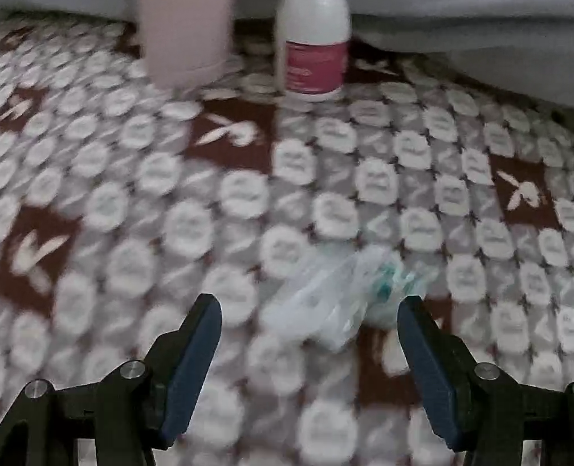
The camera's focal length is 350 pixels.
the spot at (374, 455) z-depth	5 in
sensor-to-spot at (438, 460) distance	5 in
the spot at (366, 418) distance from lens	5 in
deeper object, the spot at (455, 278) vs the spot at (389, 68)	the spot at (389, 68)
